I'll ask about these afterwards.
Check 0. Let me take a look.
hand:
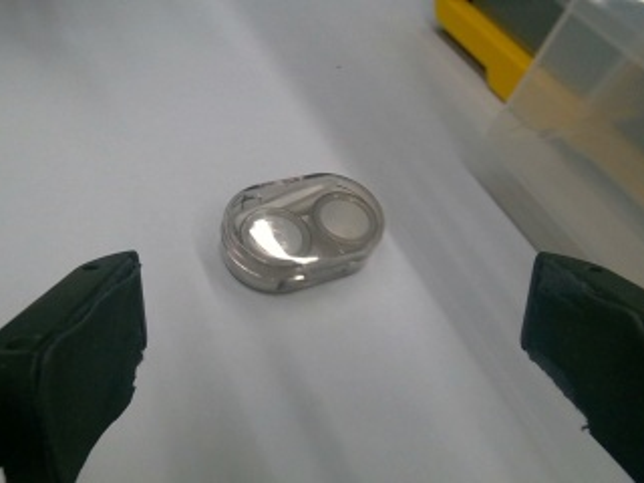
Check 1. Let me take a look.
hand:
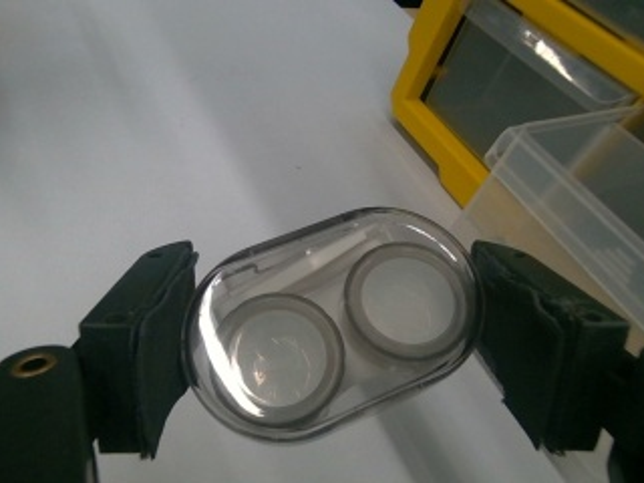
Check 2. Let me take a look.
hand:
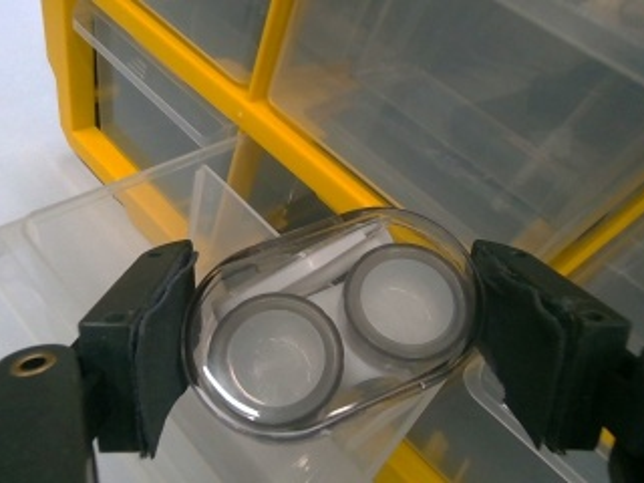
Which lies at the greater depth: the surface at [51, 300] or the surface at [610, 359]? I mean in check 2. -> The surface at [51, 300] is the farther one.
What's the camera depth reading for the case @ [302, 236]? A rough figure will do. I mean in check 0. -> About 157 mm.
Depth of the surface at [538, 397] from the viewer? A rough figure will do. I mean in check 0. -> Close to 163 mm.
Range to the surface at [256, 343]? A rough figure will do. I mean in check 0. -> Estimated at 149 mm.
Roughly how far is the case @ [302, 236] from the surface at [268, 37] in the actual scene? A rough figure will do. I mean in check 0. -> Estimated: 166 mm.
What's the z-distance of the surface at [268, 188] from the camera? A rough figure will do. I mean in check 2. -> Looks like 187 mm.
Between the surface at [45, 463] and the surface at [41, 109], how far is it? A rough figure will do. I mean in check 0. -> Best guess: 181 mm.
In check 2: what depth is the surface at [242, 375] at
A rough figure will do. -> About 70 mm.
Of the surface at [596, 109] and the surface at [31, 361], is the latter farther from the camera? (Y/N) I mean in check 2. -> N
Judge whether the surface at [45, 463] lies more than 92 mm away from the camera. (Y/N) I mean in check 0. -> N
